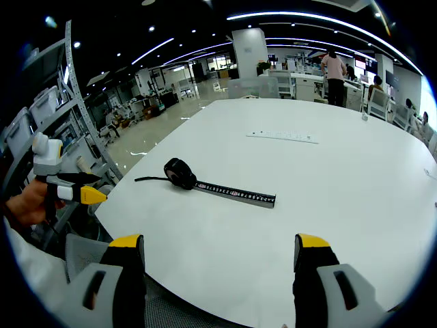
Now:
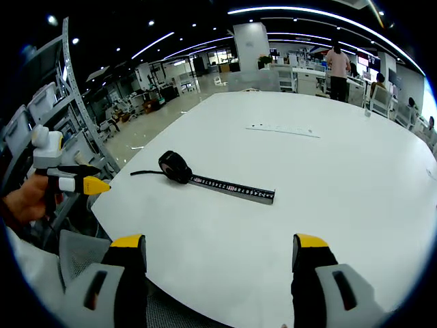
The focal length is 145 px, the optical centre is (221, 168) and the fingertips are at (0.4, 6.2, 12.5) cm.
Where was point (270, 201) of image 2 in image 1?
[271, 205]
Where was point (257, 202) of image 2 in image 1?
[258, 206]
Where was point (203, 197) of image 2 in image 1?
[207, 202]
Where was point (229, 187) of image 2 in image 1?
[233, 192]
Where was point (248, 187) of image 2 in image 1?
[251, 192]
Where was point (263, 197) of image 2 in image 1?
[264, 201]
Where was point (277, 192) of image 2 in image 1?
[278, 196]
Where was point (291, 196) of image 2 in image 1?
[291, 199]
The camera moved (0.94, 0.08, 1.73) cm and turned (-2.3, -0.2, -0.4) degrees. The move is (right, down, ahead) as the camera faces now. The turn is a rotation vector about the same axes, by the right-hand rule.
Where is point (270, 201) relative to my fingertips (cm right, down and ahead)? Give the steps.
In image 1: (271, 205)
Lens distortion: small
Corrected for the turn = (271, 205) rotated by (2.3, 0.2, 0.4) degrees = (271, 199)
Disparity in y = 199 - 201 = -2 px, too small to triangulate
Depth by eye ≈ 29.1 cm
Right of the camera ≈ 10.5 cm
Down from the camera ≈ 7.1 cm
Offset = (right, down, depth) - fingertips = (10.5, 7.1, 29.1) - (0.4, 6.2, 12.5) = (10.1, 0.9, 16.6) cm
Would the fingertips close on that exact spot? no
